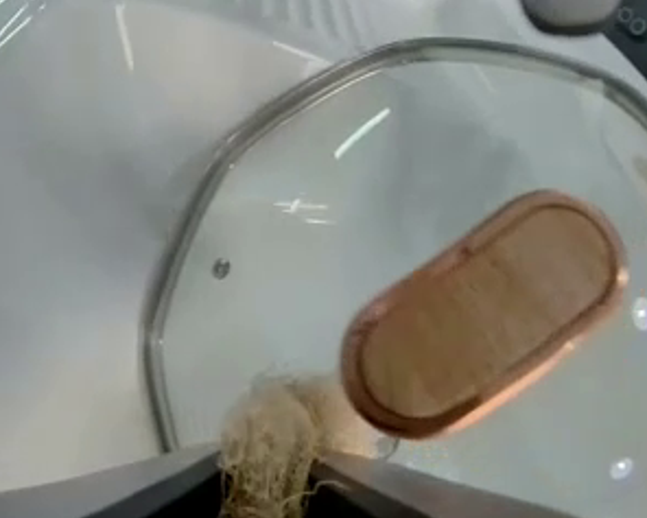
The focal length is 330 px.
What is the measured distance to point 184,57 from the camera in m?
0.180

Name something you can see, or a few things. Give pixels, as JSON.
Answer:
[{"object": "wooden handle", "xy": [484, 311]}, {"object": "tan fibre scrubber", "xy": [269, 473]}]

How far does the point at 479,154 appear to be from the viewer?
0.787ft

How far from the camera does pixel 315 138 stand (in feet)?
0.699

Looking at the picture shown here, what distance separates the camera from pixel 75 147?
157 millimetres

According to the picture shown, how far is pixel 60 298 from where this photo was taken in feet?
0.467

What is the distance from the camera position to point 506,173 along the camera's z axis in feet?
0.765

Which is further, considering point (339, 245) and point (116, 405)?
point (339, 245)

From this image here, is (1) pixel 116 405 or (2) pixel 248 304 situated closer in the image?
(1) pixel 116 405

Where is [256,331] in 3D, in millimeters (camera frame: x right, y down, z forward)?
(-41, 45, 197)

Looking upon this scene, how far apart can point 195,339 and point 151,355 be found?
0.087ft

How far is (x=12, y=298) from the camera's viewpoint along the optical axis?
12.6cm

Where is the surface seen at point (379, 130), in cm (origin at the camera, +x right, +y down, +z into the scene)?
(3.9, -8.7, 21.8)

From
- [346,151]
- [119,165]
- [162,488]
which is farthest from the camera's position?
[346,151]

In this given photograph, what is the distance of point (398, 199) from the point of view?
9.99 inches

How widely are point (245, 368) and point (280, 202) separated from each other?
4.40 inches

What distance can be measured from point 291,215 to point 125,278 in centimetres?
11.6

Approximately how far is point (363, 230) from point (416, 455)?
16.5 centimetres
